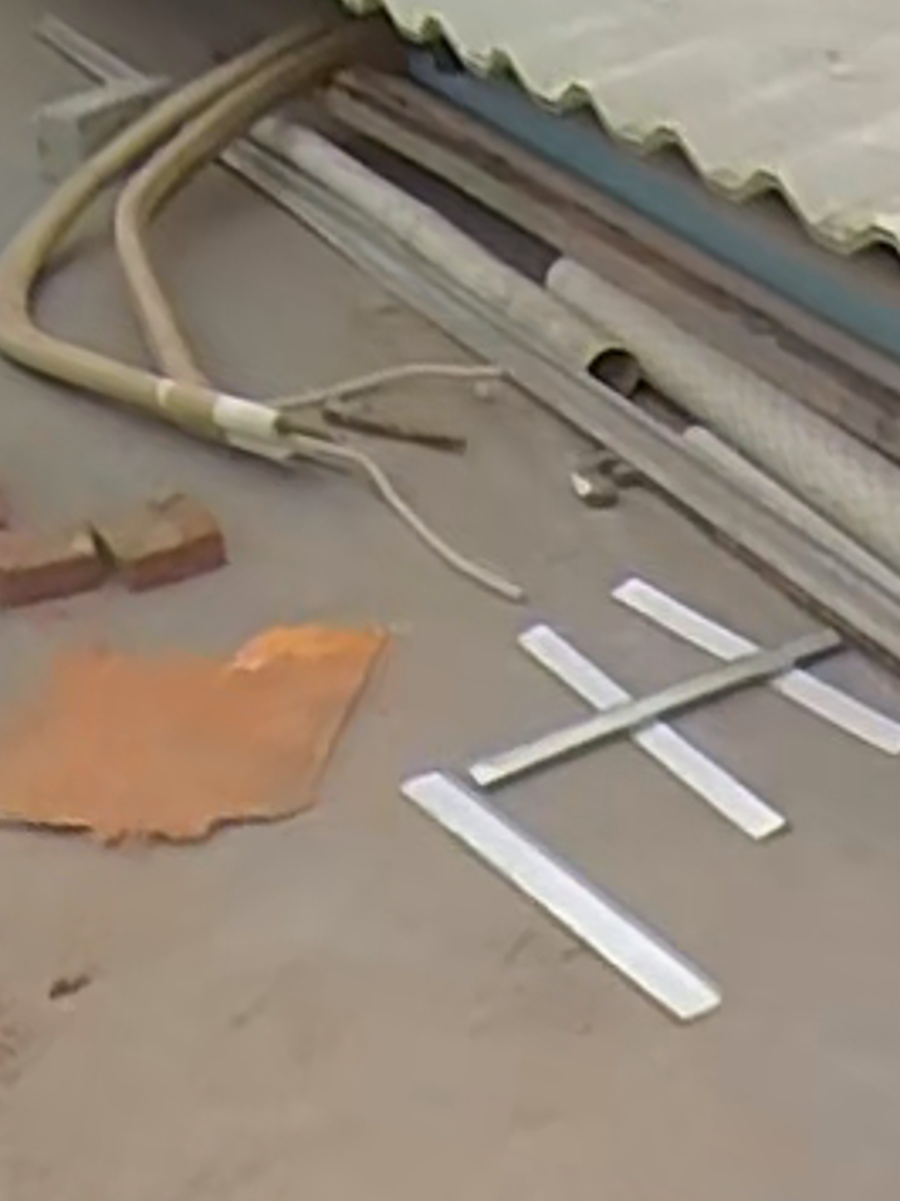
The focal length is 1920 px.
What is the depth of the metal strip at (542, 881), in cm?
131.4
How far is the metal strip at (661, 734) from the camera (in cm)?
147.0
